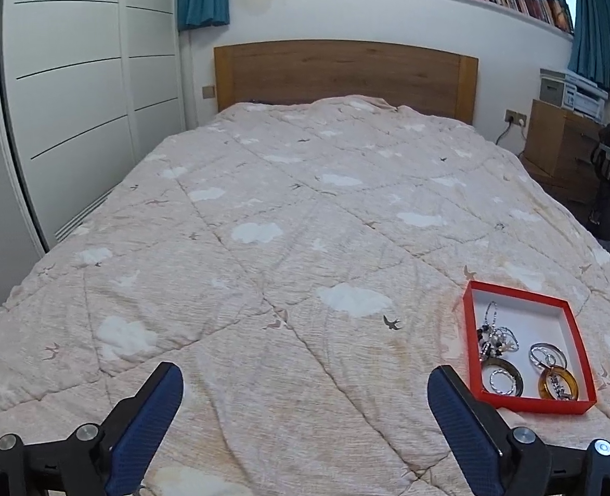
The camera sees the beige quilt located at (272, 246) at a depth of 60 centimetres.
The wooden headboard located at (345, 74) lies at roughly 166 centimetres from the camera.
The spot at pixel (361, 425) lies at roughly 32 centimetres from the camera.
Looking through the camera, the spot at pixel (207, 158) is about 105 centimetres away.
